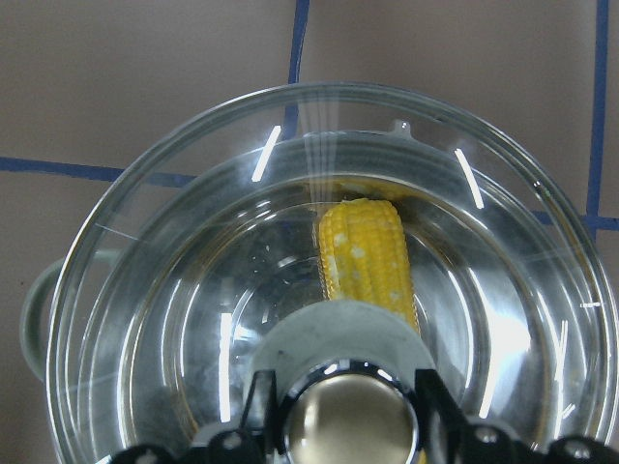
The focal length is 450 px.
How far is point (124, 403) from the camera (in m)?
0.210
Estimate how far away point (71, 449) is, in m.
0.189
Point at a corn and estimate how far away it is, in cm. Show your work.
Pixel: (364, 255)
Endpoints: (322, 274), (409, 262)
Span in the image = √((409 − 322)² + (274 − 262)²) = 88 px
Real span ≈ 4.9 cm
Depth = focal length × real span / span in the image = 450 × 4.9 / 88 = 25.1 cm
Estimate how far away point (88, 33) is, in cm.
33.5
